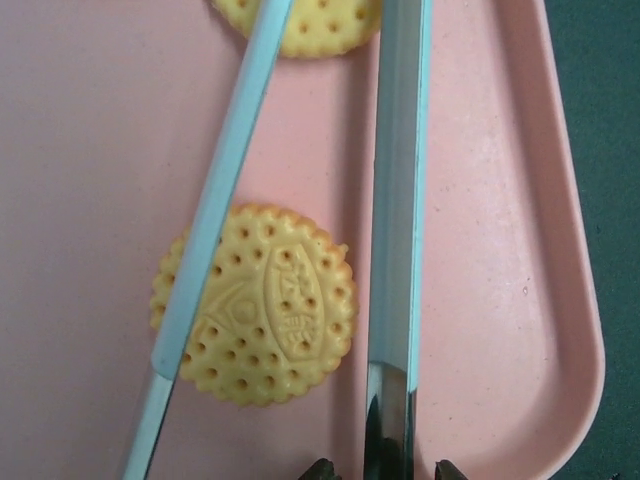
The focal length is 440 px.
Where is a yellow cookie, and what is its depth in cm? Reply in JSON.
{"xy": [274, 327], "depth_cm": 10.1}
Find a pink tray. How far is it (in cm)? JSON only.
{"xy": [94, 79], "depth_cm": 10.2}
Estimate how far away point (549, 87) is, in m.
0.11
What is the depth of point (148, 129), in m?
0.10
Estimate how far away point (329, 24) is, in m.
0.10
